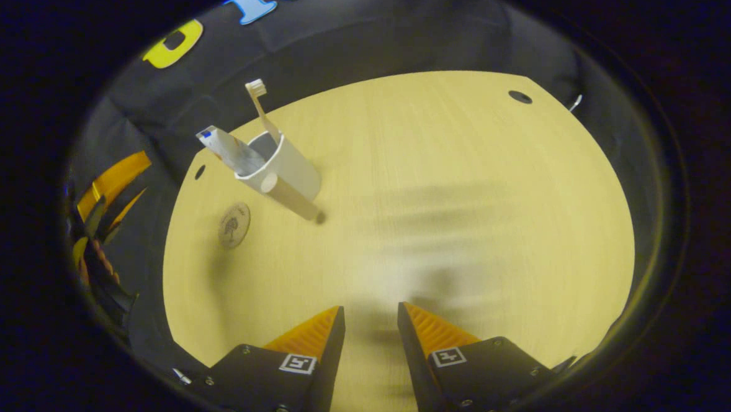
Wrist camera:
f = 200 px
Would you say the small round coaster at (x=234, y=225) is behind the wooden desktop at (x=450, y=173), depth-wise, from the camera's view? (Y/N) Y
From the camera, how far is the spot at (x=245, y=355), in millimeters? Roughly 55 millimeters.
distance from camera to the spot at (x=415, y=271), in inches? The camera is 7.3 inches from the spot at (x=415, y=271).
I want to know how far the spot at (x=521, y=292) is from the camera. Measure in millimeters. It's about 142 millimeters away.
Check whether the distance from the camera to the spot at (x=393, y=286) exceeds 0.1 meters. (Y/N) Y
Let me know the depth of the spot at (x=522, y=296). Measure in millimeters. About 139 millimeters.
